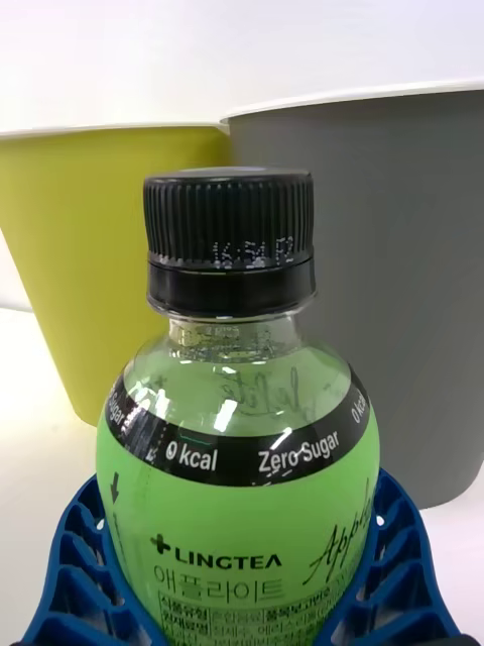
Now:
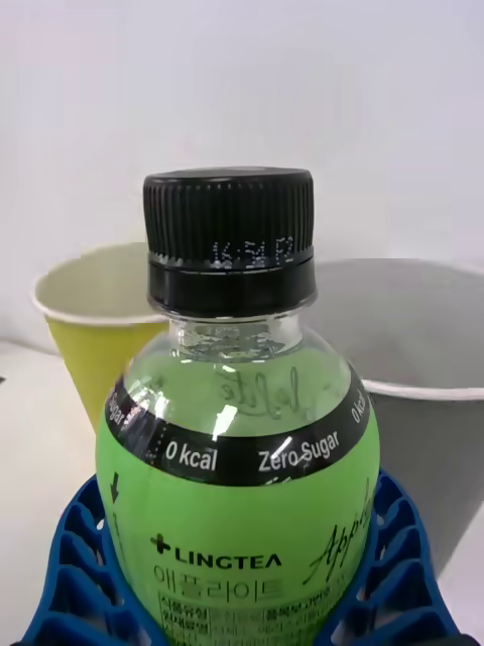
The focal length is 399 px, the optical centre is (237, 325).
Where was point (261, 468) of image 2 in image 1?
moved
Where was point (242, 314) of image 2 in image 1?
moved
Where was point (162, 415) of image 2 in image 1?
moved
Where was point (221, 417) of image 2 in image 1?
moved
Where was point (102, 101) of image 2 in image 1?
out of view
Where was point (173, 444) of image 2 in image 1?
moved
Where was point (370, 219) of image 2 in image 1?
[364, 77]
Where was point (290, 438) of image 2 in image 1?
moved
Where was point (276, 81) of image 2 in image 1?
out of view
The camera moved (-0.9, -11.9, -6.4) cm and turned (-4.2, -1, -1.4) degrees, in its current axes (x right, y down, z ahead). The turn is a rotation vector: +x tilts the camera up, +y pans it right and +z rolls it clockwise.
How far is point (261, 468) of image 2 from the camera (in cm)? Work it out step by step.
In image 1: it moved, so can't triangulate
Estimated depth ≈ 7.3 cm
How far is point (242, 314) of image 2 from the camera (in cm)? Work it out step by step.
In image 1: it moved, so can't triangulate
Estimated depth ≈ 7.7 cm
